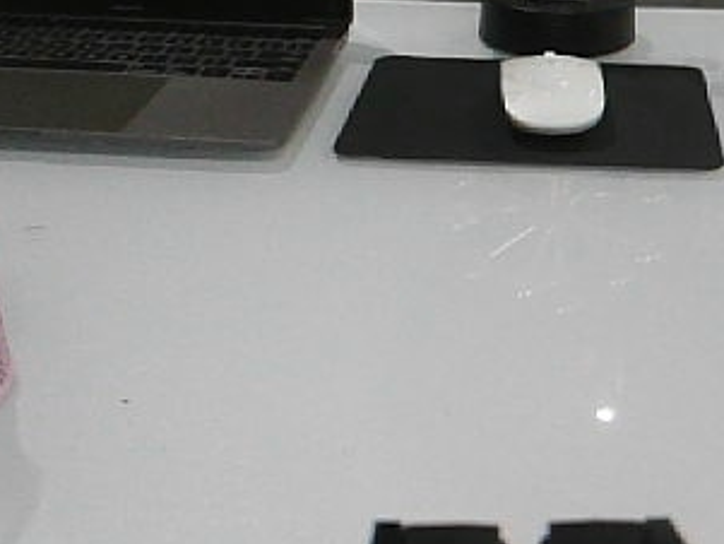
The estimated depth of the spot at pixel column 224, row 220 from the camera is 57.1 cm.
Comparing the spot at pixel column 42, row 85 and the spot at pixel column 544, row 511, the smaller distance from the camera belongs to the spot at pixel column 544, row 511.
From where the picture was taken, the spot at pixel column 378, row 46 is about 79.3 cm away.
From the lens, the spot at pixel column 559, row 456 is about 40.0 cm away.
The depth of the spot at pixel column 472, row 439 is 41.1 cm.
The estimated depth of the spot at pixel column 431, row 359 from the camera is 45.6 cm.
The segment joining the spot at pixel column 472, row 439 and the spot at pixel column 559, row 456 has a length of 3.1 cm.
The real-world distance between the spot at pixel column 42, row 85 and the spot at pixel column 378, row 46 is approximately 21.5 cm.
